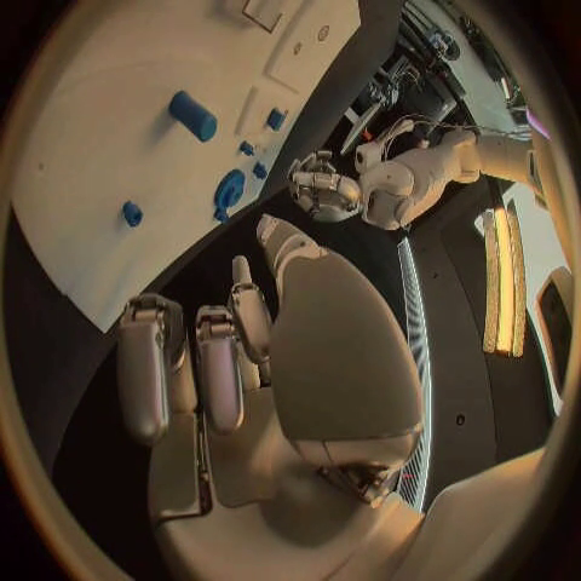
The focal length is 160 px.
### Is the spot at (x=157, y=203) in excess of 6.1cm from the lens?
yes

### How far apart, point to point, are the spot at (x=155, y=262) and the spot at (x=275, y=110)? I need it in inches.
roughly 9.2in

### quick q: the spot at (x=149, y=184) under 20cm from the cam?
yes

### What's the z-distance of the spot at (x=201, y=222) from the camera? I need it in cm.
roughly 23.7cm

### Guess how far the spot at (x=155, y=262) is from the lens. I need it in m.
roughly 0.179m

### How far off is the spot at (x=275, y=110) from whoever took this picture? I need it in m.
roughly 0.170m

